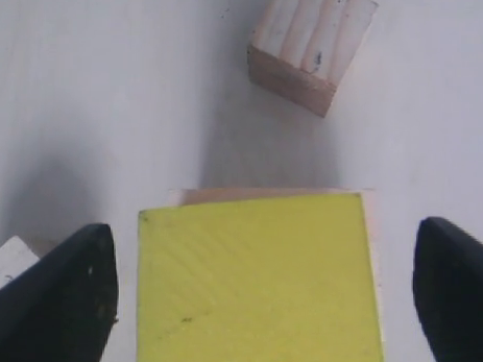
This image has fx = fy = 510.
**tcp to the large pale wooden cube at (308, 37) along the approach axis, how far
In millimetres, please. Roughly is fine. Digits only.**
151

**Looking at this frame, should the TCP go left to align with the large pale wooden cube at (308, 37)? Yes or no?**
no

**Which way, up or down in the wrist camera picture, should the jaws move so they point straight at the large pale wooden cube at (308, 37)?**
up

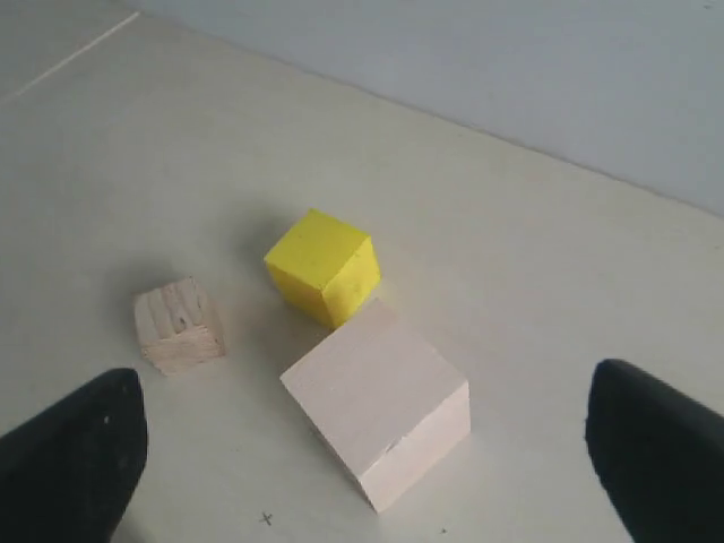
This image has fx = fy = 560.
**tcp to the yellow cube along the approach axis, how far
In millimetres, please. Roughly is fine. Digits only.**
273

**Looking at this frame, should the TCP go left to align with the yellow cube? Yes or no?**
yes

